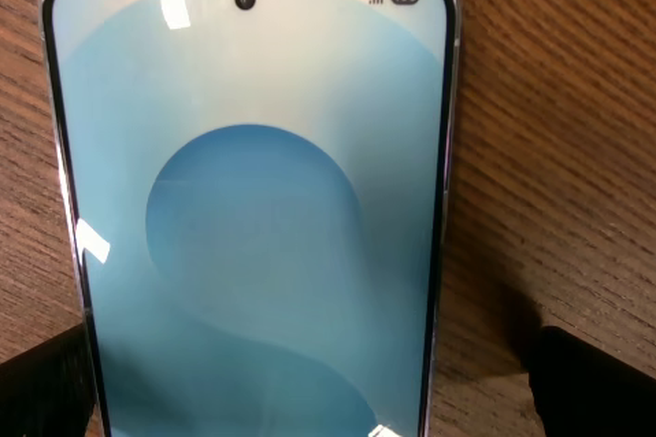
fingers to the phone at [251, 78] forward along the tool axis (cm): 0.8
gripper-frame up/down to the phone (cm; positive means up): 5.6
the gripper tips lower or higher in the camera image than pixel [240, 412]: higher
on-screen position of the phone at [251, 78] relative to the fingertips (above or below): above
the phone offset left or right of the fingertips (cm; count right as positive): -1.2
